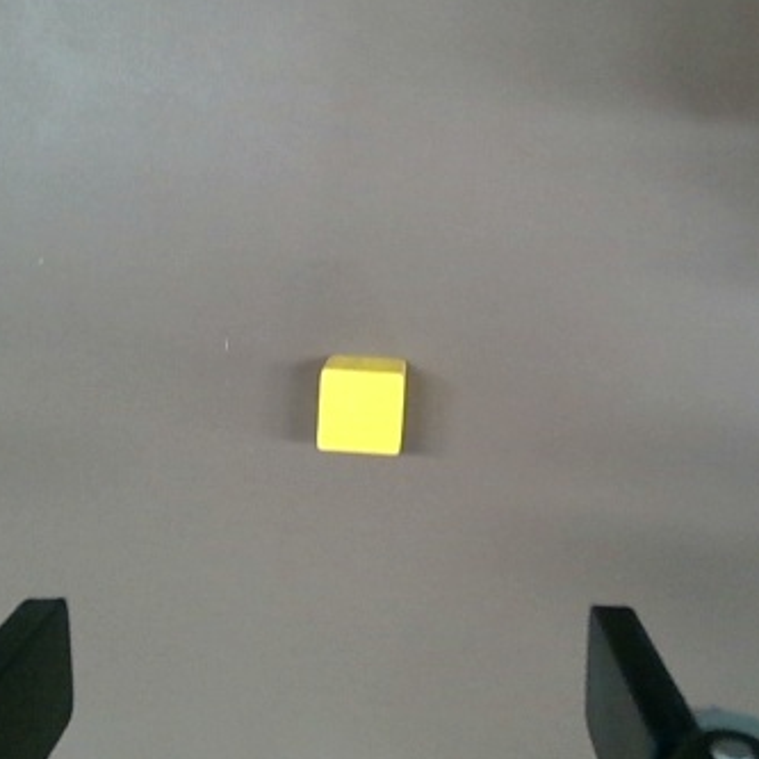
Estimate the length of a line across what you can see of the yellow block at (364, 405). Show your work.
Real size ≈ 5.2 cm
Opposite edges: (318, 402), (407, 408)
Size in the image = √((407 - 318)² + (408 - 402)²) = 89 px
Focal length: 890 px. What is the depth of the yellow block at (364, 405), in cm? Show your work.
Depth = focal length · real size / size in the image = 890 · 5.2 / 89 = 52.0 cm
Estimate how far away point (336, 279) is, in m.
0.559
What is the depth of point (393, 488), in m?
0.574
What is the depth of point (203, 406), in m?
0.573
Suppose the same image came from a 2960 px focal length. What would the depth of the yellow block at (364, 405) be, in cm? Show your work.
Depth = focal length · real size / size in the image = 2960 · 5.2 / 89 = 172.9 cm
